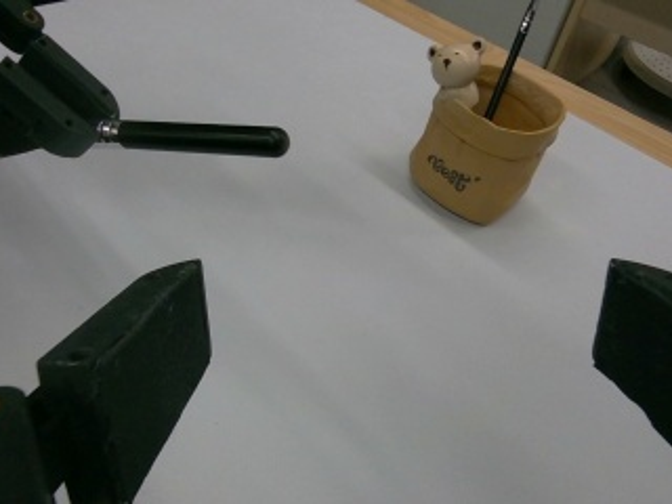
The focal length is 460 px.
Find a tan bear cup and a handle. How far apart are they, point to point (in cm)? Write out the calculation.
Tan bear cup: at (477, 156), depth ≈ 27.2 cm
Handle: at (211, 139), depth ≈ 18.0 cm
Difference in the image plane ≈ 13.0 cm
Depth difference = 27.2 - 18.0 = 9.2 cm
Total distance = sqrt(difference in the image plane^2 + depth difference^2) = sqrt(13.0^2 + 9.2^2) = 15.9 cm
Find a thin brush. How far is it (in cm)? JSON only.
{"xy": [523, 30], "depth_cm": 28.7}
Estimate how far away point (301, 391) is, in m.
0.225
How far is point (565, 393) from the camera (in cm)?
23.8
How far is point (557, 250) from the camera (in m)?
0.304
